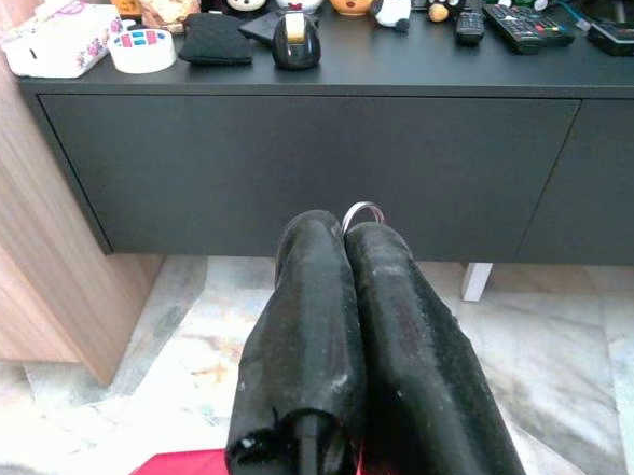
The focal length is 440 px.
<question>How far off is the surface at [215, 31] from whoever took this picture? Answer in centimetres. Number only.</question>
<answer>68.6</answer>
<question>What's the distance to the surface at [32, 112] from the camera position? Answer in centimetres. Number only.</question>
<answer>65.8</answer>
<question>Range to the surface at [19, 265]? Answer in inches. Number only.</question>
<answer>25.8</answer>
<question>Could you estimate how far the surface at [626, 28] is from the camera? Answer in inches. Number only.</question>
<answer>27.7</answer>
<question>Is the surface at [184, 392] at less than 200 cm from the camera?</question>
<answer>Yes.</answer>
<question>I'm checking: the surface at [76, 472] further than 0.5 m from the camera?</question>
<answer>Yes.</answer>
